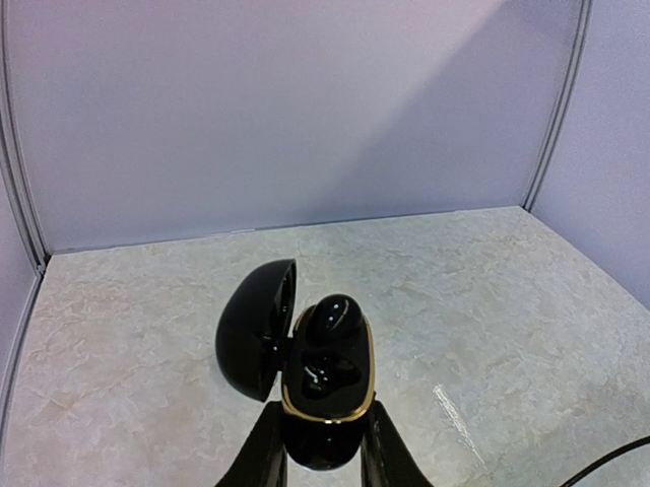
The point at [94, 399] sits 0.290 meters from the camera.
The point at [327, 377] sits 0.079 meters from the camera.
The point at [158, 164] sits 0.493 meters from the camera.
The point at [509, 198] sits 0.864 meters from the camera.
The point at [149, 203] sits 0.520 meters from the camera.
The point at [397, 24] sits 0.499 meters from the camera.
